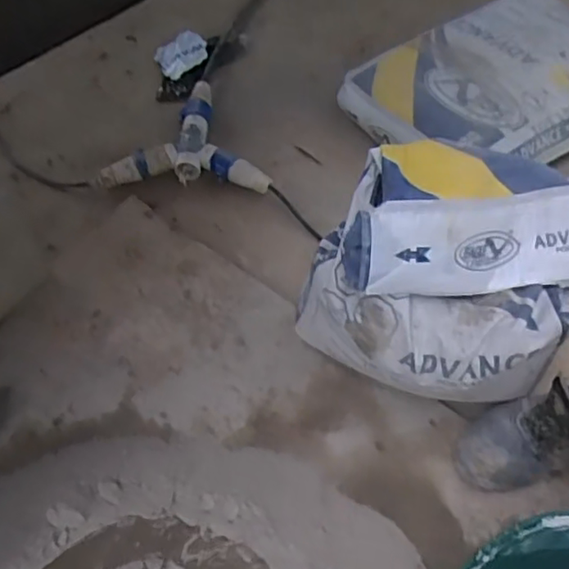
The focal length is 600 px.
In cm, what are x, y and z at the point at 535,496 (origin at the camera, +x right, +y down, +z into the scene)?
(34.4, 29.0, 82.2)

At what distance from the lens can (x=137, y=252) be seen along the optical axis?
107.1 centimetres

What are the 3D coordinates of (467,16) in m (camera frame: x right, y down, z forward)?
(0.386, -0.563, 1.275)

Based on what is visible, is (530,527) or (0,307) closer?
(530,527)

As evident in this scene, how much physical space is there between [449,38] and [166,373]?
880mm

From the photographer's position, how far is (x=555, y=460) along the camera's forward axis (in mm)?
810

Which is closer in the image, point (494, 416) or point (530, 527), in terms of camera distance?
point (530, 527)

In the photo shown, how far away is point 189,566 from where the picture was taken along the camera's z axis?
0.754 meters

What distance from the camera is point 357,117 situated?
4.035 ft

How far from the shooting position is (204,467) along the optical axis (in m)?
0.821

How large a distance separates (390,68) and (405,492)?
785 millimetres

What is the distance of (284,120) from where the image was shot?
1274 millimetres

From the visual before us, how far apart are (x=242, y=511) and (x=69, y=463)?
0.265 meters

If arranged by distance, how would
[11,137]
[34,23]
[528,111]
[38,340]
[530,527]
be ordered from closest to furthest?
[530,527] → [38,340] → [528,111] → [11,137] → [34,23]

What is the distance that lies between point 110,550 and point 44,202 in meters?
0.671

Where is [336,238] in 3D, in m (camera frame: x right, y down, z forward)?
(0.069, -0.062, 0.810)

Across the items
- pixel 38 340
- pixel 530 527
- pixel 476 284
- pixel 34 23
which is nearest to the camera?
pixel 530 527

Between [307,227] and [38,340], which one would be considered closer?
[38,340]

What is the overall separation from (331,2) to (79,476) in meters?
1.226

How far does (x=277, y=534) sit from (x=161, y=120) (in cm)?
90.5

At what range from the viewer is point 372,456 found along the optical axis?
0.864 m

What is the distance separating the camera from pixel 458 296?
29.05 inches

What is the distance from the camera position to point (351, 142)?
127.6cm
